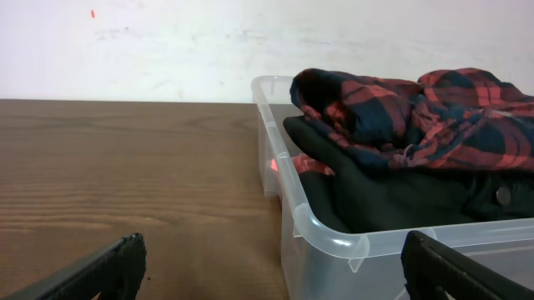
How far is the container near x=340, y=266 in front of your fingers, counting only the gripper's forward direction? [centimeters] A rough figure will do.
5
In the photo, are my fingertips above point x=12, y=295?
yes
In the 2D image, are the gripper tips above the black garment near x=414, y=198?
no
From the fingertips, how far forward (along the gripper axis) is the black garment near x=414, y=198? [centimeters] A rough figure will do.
11
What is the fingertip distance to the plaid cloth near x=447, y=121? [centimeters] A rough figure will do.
19
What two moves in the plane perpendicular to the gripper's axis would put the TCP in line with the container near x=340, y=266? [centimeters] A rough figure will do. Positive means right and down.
5, 7
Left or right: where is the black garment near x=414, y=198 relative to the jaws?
right
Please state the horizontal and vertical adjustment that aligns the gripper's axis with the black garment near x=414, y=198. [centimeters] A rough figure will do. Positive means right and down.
12, 6
